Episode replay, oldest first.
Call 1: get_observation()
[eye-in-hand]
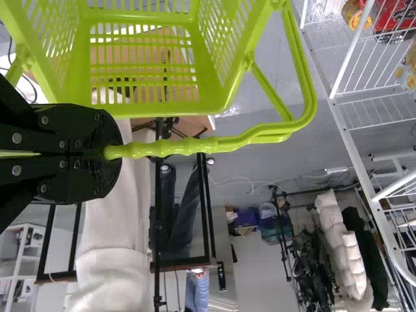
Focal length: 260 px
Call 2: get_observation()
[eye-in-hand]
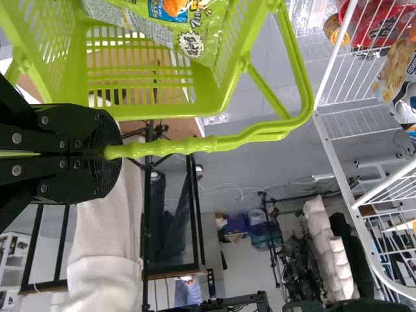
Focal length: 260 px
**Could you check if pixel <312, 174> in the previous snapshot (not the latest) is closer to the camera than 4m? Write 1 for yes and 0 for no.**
1

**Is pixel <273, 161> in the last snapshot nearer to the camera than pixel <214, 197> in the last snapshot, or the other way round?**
Pixel <273, 161> in the last snapshot is in front.

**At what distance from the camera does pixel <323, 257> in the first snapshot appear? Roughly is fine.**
About 2.7m.

